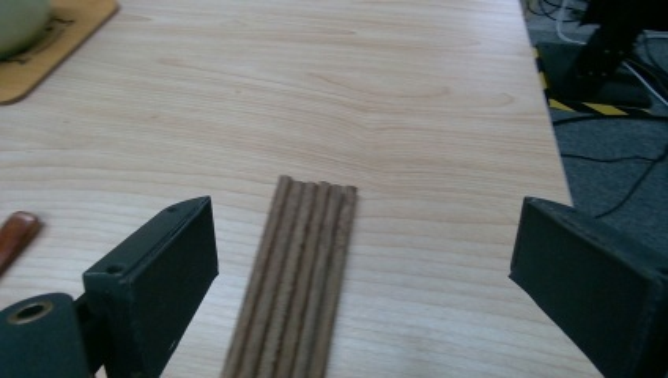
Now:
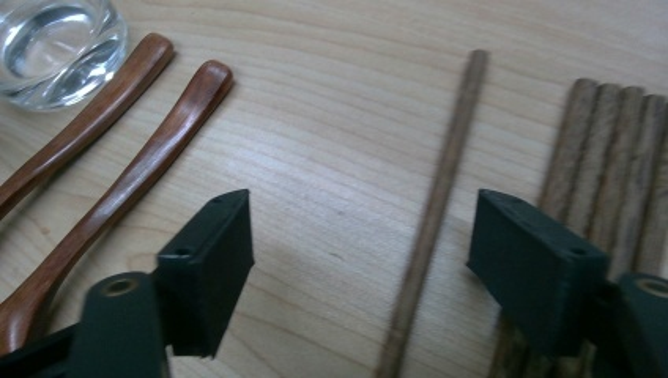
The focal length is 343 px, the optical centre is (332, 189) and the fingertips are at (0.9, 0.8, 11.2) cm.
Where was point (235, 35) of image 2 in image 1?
[46, 185]
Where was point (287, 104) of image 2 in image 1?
[89, 234]
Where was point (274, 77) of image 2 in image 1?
[79, 215]
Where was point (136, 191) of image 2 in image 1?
out of view
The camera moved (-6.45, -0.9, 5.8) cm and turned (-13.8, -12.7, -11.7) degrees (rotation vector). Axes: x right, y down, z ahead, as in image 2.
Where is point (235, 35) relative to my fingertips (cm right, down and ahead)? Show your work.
In image 1: (46, 185)
Lens distortion: small
Without the rotation = (46, 185) rotated by (13.8, 12.7, 11.7) degrees = (160, 61)
Shift in x = 160 - 235 = -75 px
Pixels from centre = 160 - 332 = -172 px
Depth = (focal length · move right - pixels from centre · move ahead) / shift = (343 · (-6.45) - (-172) · 5.8) / (-75) = (-2212.35 - (-997.6)) / (-75) = -1214.75 / (-75) = 16.2 cm
Right of the camera = (x - centre x) · depth / focal length = (235 - 332) · 16.2 / 343 = -4.6 cm
Down from the camera = (y - centre y) · depth / focal length = (35 - 189) · 16.2 / 343 = -7.3 cm
Offset = (right, down, depth) - fingertips = (-4.6, -7.3, 16.2) - (0.9, 0.8, 11.2) = (-5.5, -8.1, 5.0) cm
Between the fingers? no
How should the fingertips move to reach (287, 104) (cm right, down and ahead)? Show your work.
In image 1: (89, 234)
Lens distortion: small
Without the rotation = (89, 234) rotated by (13.8, 12.7, 11.7) degrees = (191, 113)
Shift in x = 191 - 287 = -96 px
Pixels from centre = 191 - 332 = -141 px
Depth = (focal length · move right - pixels from centre · move ahead) / shift = (343 · (-6.45) - (-141) · 5.8) / (-96) = (-2212.35 - (-817.8)) / (-96) = -1394.55 / (-96) = 14.5 cm
Right of the camera = (x - centre x) · depth / focal length = (287 - 332) · 14.5 / 343 = -1.9 cm
Down from the camera = (y - centre y) · depth / focal length = (104 - 189) · 14.5 / 343 = -3.6 cm
Offset = (right, down, depth) - fingertips = (-1.9, -3.6, 14.5) - (0.9, 0.8, 11.2) = (-2.8, -4.4, 3.3) cm
Between the fingers? no
